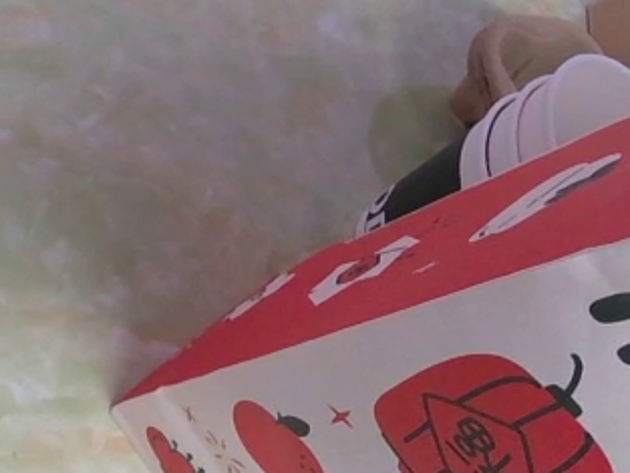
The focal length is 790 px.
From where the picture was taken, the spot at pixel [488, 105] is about 44.8 cm away.
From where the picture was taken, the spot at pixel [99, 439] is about 32.2 cm away.
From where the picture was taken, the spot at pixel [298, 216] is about 41.1 cm away.
